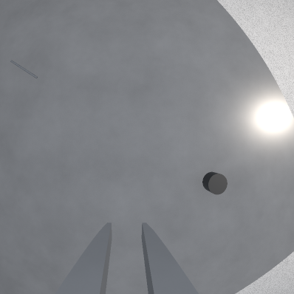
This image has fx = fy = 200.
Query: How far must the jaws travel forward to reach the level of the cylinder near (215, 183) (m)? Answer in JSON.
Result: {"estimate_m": 0.062}
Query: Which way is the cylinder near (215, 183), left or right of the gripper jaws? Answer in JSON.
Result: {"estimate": "right"}
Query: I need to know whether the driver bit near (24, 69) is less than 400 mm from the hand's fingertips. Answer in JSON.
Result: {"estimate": true}
